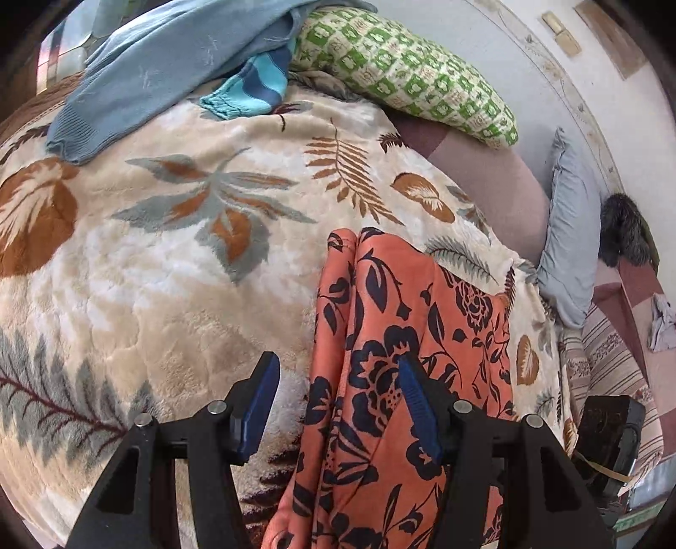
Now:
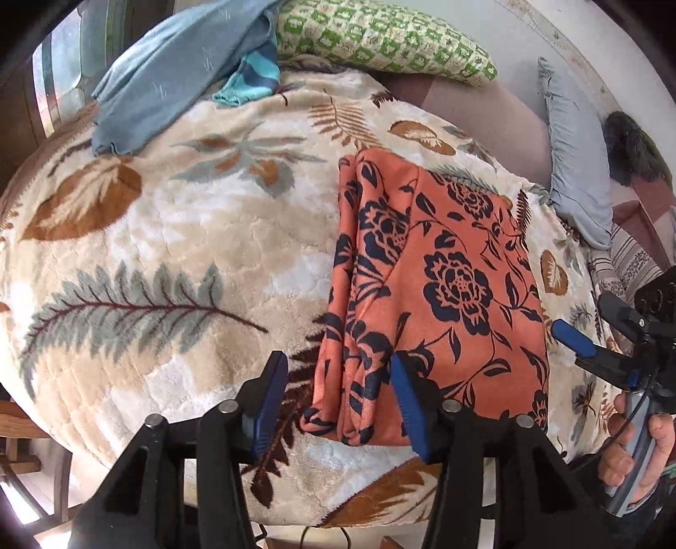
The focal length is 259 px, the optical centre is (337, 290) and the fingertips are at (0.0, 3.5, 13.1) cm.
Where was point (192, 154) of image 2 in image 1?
[148, 181]
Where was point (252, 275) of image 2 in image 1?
[195, 403]
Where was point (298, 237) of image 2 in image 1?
[261, 346]
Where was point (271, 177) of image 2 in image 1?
[239, 245]
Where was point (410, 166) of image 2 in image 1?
[425, 261]
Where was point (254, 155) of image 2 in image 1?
[226, 198]
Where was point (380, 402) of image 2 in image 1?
out of view
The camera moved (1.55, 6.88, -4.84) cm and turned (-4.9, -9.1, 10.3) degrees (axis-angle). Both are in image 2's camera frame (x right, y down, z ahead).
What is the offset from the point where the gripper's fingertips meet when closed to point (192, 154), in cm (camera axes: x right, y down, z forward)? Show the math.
In image 1: (148, 181)
Lens distortion: too large to triangulate
Depth: about 20.9 cm
Right of the camera: about -14.9 cm
Down from the camera: about -14.0 cm
From the fingertips = (right, down, depth) - fingertips = (-14.9, -14.0, 20.9) - (0.0, 3.5, 13.1) = (-14.9, -17.5, 7.8) cm
Between the fingers? no
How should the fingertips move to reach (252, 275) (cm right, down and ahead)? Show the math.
In image 1: (195, 403)
Lens distortion: too large to triangulate
Depth: about 17.3 cm
Right of the camera: about -5.9 cm
Down from the camera: about -1.0 cm
From the fingertips = (right, down, depth) - fingertips = (-5.9, -1.0, 17.3) - (0.0, 3.5, 13.1) = (-5.9, -4.5, 4.2) cm
Between the fingers? no
